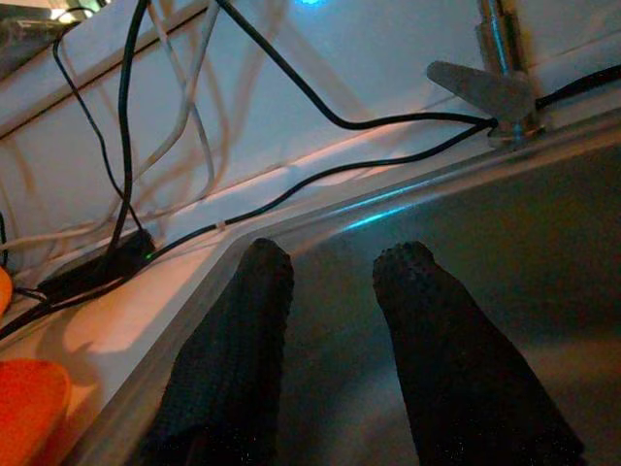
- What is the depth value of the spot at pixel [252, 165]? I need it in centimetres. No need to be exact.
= 41
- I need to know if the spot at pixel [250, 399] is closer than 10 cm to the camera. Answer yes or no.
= yes
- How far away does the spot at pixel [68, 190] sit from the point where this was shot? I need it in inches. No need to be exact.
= 18
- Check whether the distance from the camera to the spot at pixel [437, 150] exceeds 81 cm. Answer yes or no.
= no
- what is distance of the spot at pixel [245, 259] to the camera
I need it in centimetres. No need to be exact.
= 10
